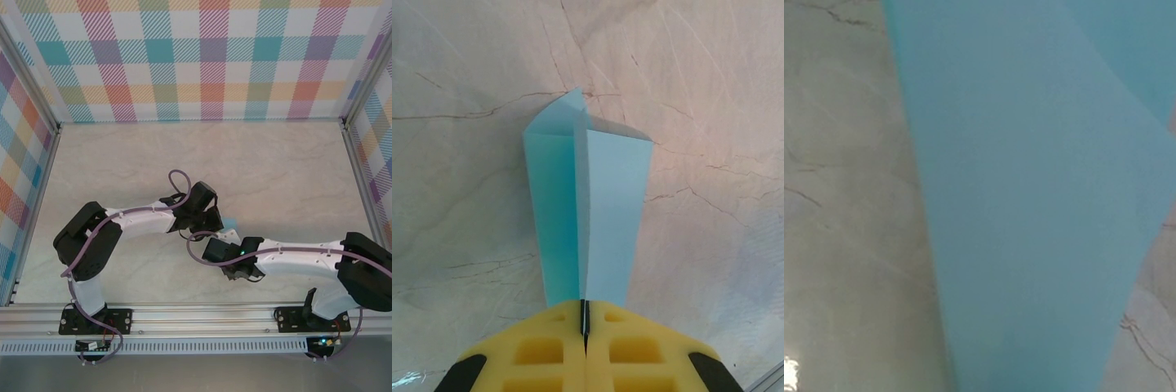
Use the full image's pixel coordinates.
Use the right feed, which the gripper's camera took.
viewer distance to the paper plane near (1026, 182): 115 mm.
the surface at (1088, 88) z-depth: 116 mm.
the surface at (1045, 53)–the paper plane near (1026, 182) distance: 27 mm.
